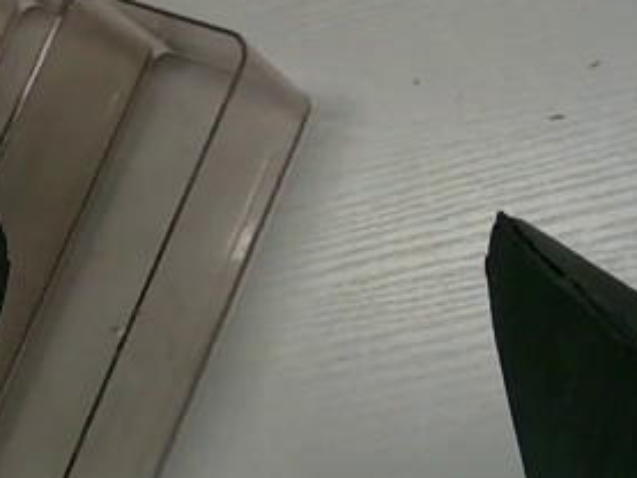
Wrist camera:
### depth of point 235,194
34.3 cm.

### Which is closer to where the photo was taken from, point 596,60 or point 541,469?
Point 541,469.

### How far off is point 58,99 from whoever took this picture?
38.0 cm.

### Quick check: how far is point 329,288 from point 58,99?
15.0 cm.

